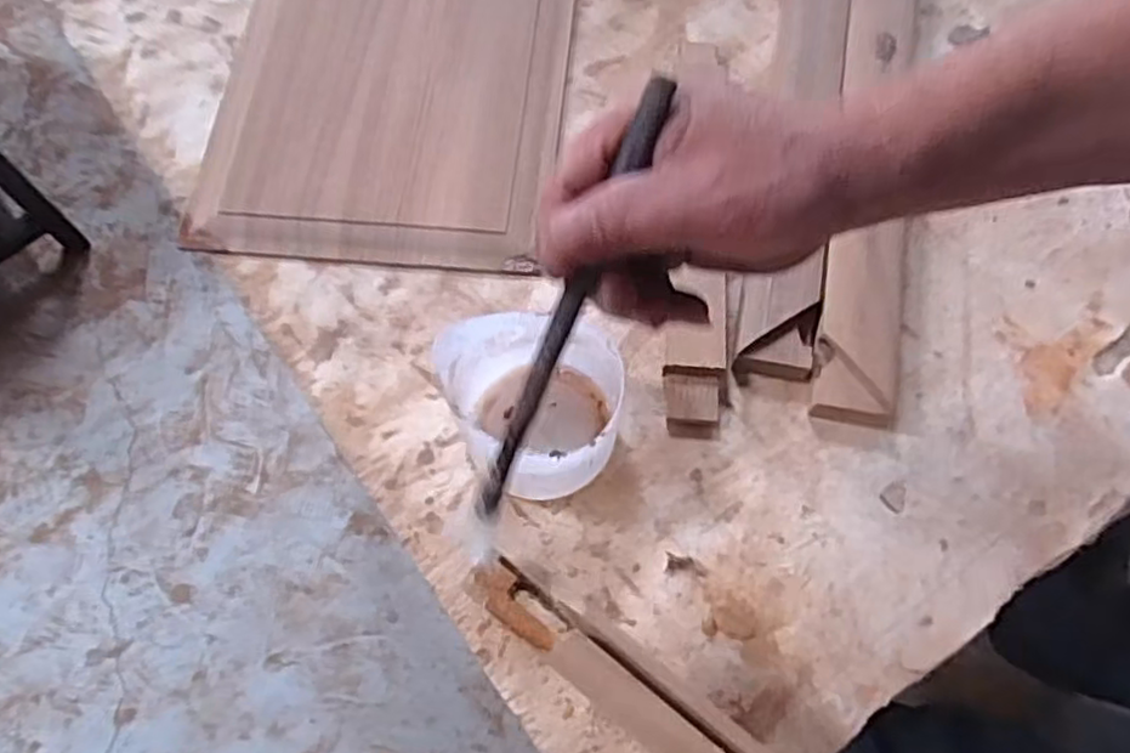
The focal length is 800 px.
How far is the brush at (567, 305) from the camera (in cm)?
30.3
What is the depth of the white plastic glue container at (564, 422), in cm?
47.3
